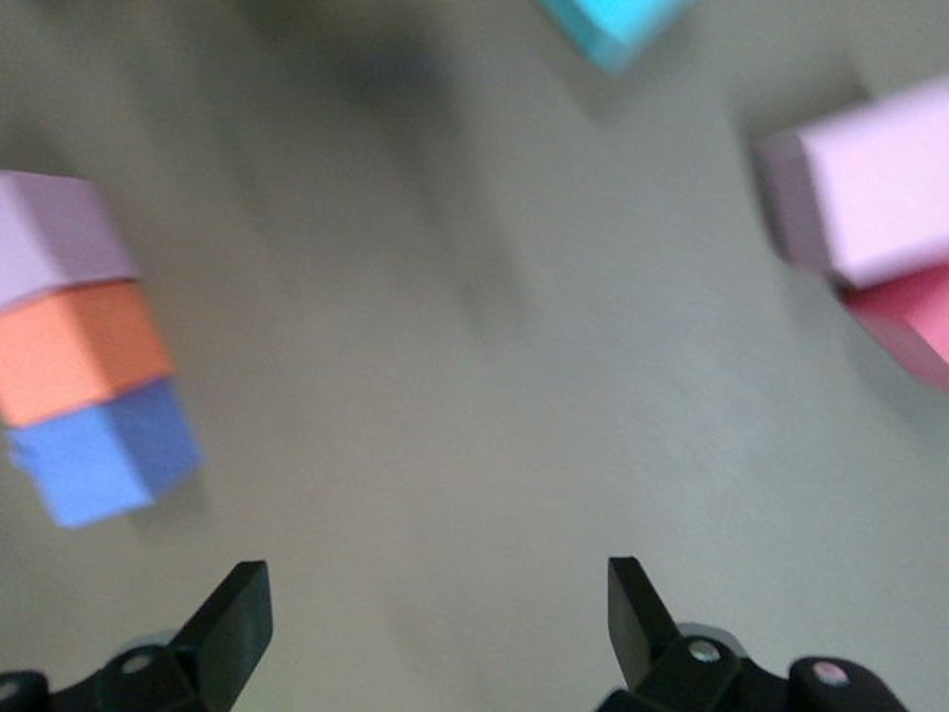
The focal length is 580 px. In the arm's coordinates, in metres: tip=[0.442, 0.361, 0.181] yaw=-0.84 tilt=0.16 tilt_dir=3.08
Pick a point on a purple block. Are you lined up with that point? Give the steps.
Purple block: at (61, 241)
Where the gripper would land: (492, 389)
Error right in the image: about -0.222 m
Error up in the image: about 0.089 m
Image right, in the arm's axes = (cos(yaw), sin(yaw)) = (cos(-0.84), sin(-0.84)) = (0.667, -0.745)
Image up, in the arm's axes = (-sin(yaw), cos(yaw)) = (0.745, 0.667)
Move = error right * image right + error up * image up = -0.222 * (0.667, -0.745) + 0.089 * (0.745, 0.667) = (-0.082, 0.225) m
Goal = tip + move = (0.442, 0.361) + (-0.082, 0.225) = (0.360, 0.586) m
Distance to move = sqrt((-0.082)^2 + 0.225^2) = 0.239 m
Lined up (within 0.02 m)? 0.239 >= 0.02, so no
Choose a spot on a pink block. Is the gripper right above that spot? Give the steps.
Pink block: at (854, 178)
Where the gripper would land: (492, 389)
Error right in the image: about 0.161 m
Error up in the image: about 0.114 m
Image right, in the arm's axes = (cos(yaw), sin(yaw)) = (cos(-0.84), sin(-0.84)) = (0.667, -0.745)
Image up, in the arm's axes = (-sin(yaw), cos(yaw)) = (0.745, 0.667)
Move = error right * image right + error up * image up = 0.161 * (0.667, -0.745) + 0.114 * (0.745, 0.667) = (0.192, -0.044) m
Goal = tip + move = (0.442, 0.361) + (0.192, -0.044) = (0.634, 0.317) m
Distance to move = sqrt(0.192^2 + (-0.044)^2) = 0.197 m
Lined up (within 0.02 m)? 0.197 >= 0.02, so no
